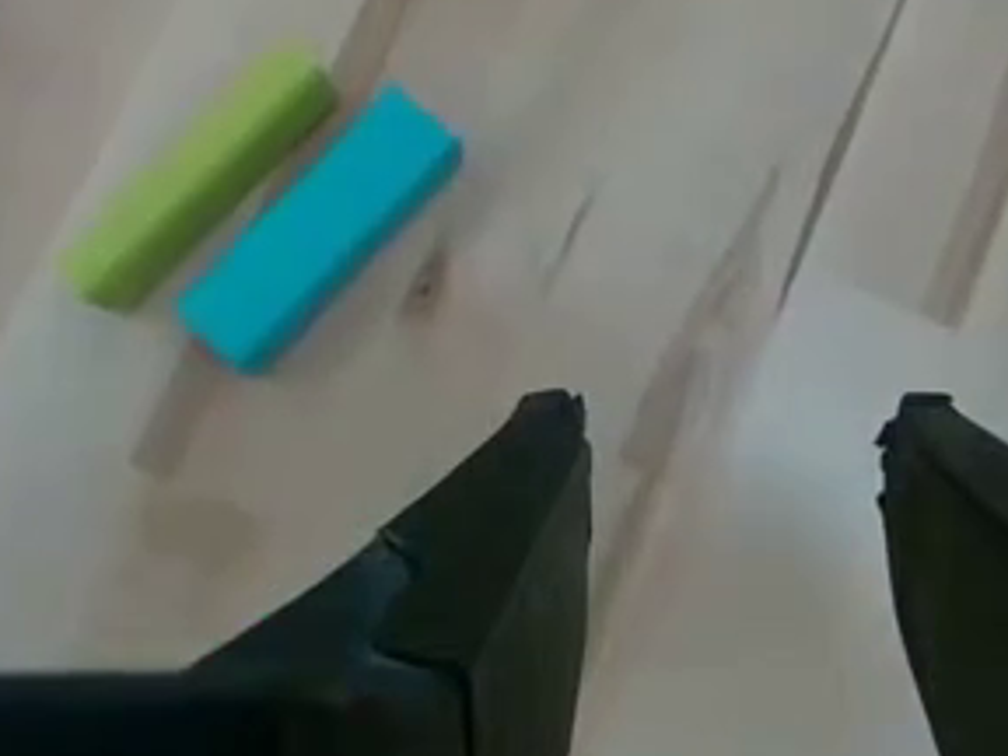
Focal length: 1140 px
To set a block down between the cyan block near x=341, y=211 and the yellow-green block near x=180, y=197 in the image, which side of the yellow-green block near x=180, y=197 should it go on, right or left? -> right
Rotate the picture 90 degrees anticlockwise: which edge, top or bottom, is the yellow-green block near x=180, y=197 now closer to? -> bottom
Which side should I shove the cyan block near x=341, y=211 from, left or right, so it slides out of the frame across the more distant side edge? -> left
